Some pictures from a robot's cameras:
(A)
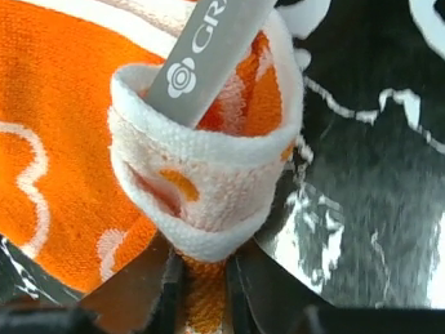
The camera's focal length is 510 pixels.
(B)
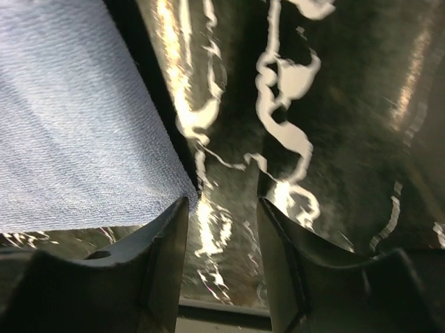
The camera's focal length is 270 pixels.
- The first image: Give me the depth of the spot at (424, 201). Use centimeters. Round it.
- 15 centimetres
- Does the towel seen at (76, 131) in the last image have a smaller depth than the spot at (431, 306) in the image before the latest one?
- yes
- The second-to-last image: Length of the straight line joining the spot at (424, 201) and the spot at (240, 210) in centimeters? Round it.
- 7 centimetres
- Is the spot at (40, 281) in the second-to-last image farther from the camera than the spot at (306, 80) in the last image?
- yes
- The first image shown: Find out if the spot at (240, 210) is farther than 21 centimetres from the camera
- no
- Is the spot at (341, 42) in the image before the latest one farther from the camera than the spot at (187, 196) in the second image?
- no
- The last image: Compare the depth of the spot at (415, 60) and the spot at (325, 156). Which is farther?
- the spot at (325, 156)
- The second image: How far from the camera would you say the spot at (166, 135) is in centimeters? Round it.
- 13 centimetres
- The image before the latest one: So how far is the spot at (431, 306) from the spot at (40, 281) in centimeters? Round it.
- 20 centimetres
